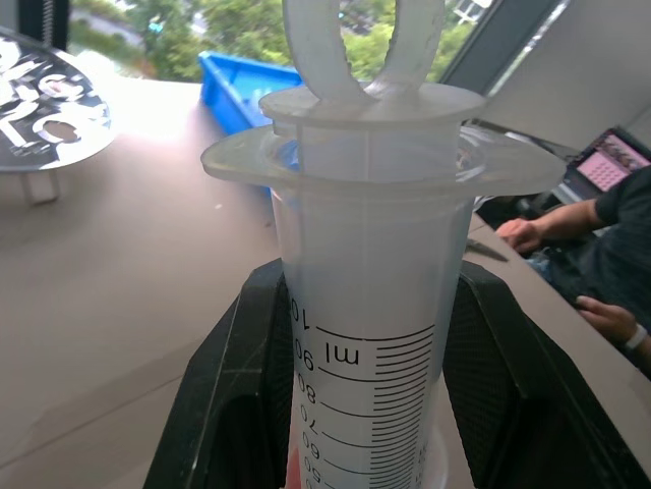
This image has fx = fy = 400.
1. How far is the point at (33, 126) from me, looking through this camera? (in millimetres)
311
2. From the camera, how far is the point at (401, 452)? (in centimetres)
9
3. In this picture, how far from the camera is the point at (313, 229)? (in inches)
3
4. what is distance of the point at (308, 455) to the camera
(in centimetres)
10
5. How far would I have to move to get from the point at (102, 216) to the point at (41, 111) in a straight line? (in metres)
0.10
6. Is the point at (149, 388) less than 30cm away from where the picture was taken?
Yes.
